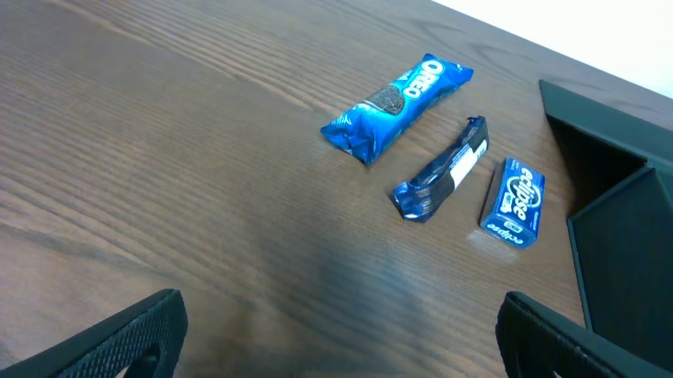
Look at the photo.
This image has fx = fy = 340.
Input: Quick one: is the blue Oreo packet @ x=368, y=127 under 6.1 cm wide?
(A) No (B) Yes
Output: (B) Yes
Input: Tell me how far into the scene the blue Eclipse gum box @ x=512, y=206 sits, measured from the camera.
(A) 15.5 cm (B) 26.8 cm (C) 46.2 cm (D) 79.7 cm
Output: (B) 26.8 cm
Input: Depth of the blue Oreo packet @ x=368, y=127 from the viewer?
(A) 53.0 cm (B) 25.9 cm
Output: (B) 25.9 cm
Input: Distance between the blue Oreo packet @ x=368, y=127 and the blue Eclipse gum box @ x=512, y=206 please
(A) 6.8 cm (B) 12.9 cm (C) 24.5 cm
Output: (B) 12.9 cm
